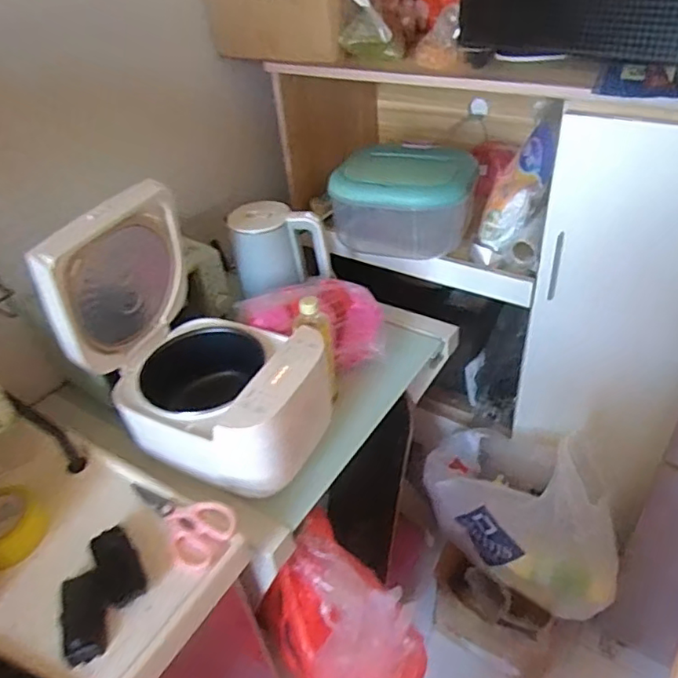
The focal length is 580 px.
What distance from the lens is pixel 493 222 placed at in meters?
1.094

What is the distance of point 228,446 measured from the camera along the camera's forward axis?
780 millimetres

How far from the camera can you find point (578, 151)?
35.71 inches

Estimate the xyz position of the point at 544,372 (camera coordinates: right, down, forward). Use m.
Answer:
(0.407, 0.067, 1.159)

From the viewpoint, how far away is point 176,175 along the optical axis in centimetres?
120.8

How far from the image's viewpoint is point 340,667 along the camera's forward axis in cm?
94.8

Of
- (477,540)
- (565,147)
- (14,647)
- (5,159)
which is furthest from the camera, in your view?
(477,540)

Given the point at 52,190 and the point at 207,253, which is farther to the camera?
the point at 207,253

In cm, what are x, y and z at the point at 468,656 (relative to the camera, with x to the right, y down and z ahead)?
(28.5, 70.2, 128.0)

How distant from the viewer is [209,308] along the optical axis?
112.8 centimetres

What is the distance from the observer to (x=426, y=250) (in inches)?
46.37

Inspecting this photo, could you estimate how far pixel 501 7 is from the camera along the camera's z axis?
94.5 cm

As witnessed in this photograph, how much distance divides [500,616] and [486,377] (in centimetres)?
51.7

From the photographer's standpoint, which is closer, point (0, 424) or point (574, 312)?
point (0, 424)

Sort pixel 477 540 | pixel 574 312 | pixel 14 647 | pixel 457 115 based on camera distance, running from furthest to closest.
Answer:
pixel 457 115, pixel 477 540, pixel 574 312, pixel 14 647

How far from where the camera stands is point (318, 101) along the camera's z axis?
1230 mm

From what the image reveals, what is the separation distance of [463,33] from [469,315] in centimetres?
61.1

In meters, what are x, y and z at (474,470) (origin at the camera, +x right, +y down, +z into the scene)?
(0.316, 0.308, 1.359)

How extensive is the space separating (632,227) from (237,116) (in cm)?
83.5

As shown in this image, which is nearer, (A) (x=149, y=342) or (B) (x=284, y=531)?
(B) (x=284, y=531)

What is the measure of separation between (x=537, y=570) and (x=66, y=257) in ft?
3.296

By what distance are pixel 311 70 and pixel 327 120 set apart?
0.571ft

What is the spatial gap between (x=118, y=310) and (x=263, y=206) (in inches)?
15.28
